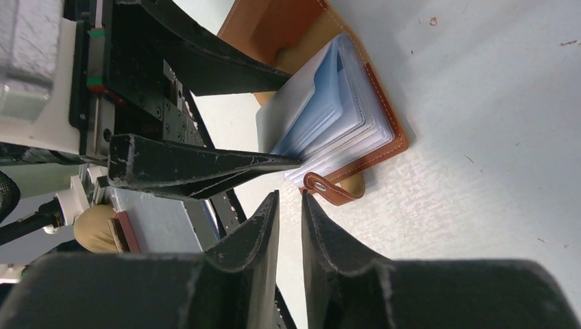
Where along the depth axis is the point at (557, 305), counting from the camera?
3.0 cm.

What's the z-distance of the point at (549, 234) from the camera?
13.7 cm.

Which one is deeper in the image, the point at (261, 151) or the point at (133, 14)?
The point at (261, 151).

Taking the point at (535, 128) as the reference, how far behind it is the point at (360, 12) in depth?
4.6 cm.

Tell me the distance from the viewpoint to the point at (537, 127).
13.2 cm.

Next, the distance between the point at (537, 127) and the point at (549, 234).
5.1 cm.

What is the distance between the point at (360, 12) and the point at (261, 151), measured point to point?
11.2 cm.

